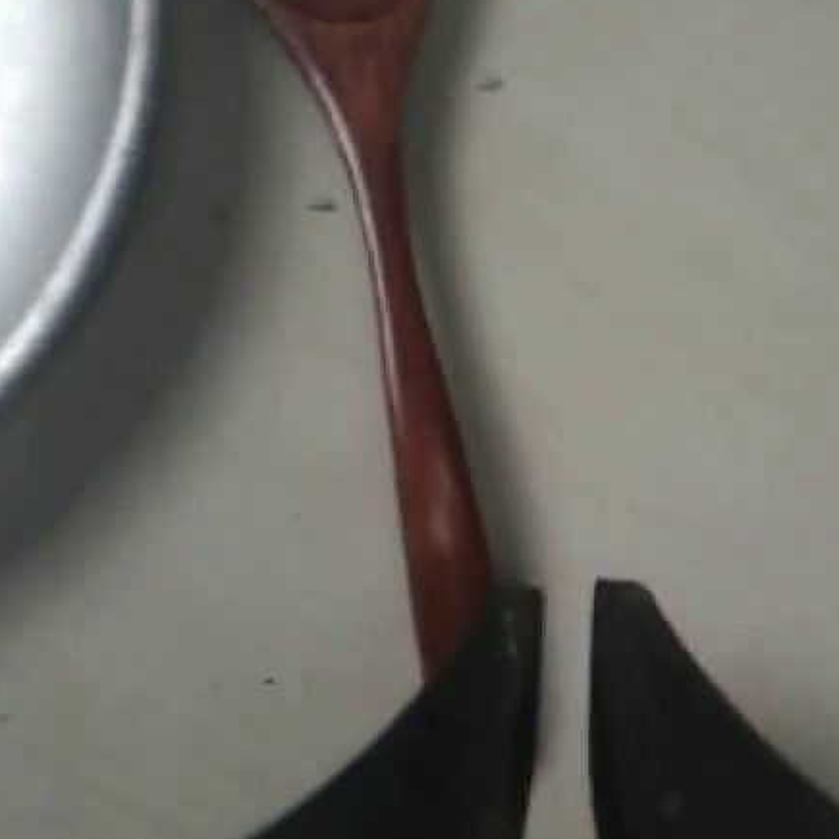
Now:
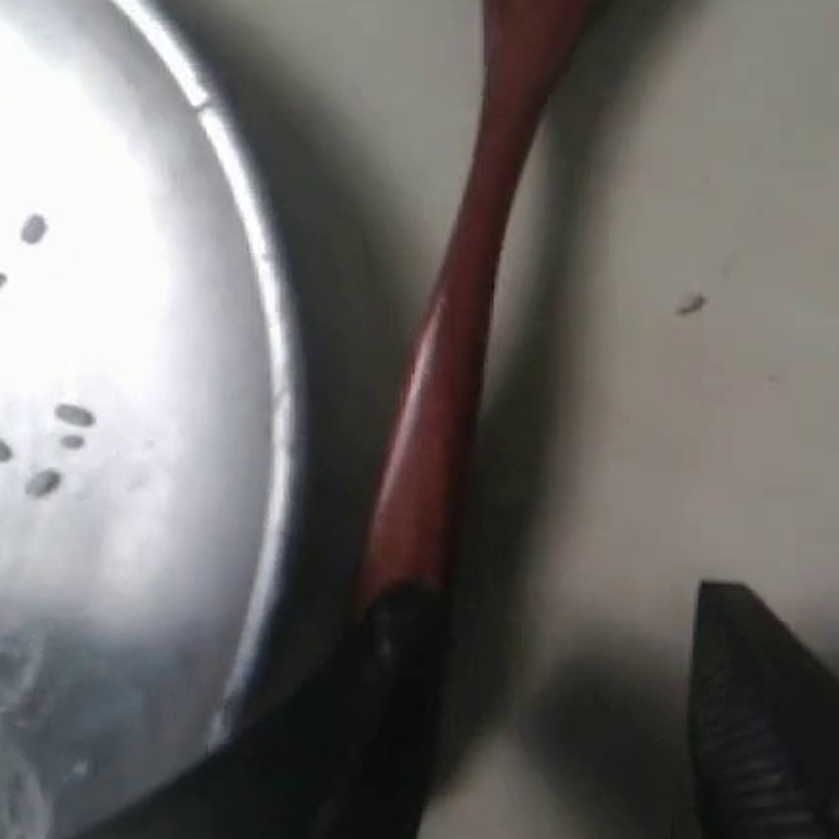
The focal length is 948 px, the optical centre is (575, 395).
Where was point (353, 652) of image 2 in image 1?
on the gripper
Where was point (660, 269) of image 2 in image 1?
[476, 48]
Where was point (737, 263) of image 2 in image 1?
[537, 59]
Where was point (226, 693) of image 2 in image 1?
[39, 296]
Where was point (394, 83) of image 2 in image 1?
out of view
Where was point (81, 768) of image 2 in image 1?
out of view
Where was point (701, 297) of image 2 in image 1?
[505, 78]
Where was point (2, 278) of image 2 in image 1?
out of view
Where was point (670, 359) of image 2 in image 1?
[474, 118]
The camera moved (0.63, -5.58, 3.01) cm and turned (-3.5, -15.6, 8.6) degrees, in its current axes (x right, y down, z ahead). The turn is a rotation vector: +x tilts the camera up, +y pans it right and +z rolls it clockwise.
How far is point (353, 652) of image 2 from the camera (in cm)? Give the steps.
Same point in image 1: it moves with the camera, so can't triangulate
Depth: about 9.5 cm
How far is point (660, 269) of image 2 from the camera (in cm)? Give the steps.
Same point in image 1: (476, 48)
Lens distortion: small
With the camera's turn undone = (476, 48) rotated by (3.5, 15.6, -8.6) degrees = (679, -20)
Parallax in y = -20 - 269 = -289 px
Pixels from centre = -20 - 395 = -415 px
Depth = (focal length * move down - pixels from centre * move ahead) / parallax = (948 * (-5.58) - (-415) * 3.01) / (-289) = (-5289.84 - (-1249.15)) / (-289) = -4040.69 / (-289) = 14.0 cm
